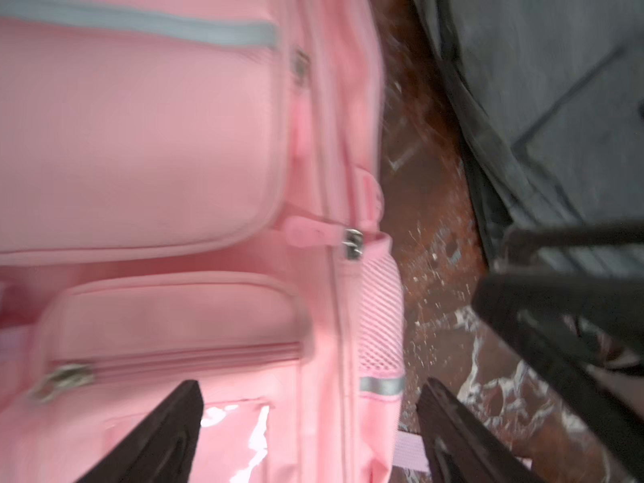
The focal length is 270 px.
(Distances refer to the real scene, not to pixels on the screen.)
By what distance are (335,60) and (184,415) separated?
0.615 feet

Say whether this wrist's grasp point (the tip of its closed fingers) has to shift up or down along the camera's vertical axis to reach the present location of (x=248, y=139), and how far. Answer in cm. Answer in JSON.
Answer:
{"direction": "up", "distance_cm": 10.4}

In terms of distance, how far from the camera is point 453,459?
0.259ft

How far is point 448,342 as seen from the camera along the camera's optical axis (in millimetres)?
265

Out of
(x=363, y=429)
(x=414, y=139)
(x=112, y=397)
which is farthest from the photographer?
(x=414, y=139)

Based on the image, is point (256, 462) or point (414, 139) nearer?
point (256, 462)

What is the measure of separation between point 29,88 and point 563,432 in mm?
515

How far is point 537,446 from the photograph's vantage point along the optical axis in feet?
0.958

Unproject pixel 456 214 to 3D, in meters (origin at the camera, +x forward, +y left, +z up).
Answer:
(0.279, -0.135, 0.025)

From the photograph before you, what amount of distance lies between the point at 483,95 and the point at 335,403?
10.97 inches

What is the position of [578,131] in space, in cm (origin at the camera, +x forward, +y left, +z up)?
(31.6, -28.7, 11.5)

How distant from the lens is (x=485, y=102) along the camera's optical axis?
261 millimetres

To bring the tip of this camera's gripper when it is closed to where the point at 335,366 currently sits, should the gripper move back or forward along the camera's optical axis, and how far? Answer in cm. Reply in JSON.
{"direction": "forward", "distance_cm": 6.6}

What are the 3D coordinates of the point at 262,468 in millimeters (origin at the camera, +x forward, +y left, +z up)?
(151, 34, -119)

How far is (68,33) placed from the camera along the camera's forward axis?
0.424 feet

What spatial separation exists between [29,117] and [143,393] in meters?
0.139

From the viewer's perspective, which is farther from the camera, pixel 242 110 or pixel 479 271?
pixel 479 271

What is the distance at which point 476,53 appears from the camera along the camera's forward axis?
0.254 meters

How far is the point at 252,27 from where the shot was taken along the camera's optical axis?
149mm

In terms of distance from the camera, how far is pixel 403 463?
9.44 inches

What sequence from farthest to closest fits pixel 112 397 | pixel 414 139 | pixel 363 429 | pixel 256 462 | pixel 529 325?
pixel 414 139 > pixel 363 429 > pixel 256 462 > pixel 112 397 > pixel 529 325

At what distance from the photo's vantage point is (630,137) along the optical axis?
1.095 feet

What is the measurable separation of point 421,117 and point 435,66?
2.27 inches

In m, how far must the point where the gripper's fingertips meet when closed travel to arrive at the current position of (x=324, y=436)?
0.090

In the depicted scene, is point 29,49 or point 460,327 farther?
point 460,327

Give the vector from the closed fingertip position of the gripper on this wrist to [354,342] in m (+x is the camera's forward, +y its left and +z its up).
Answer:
(0.070, -0.024, -0.007)

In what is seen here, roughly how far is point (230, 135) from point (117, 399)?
135 millimetres
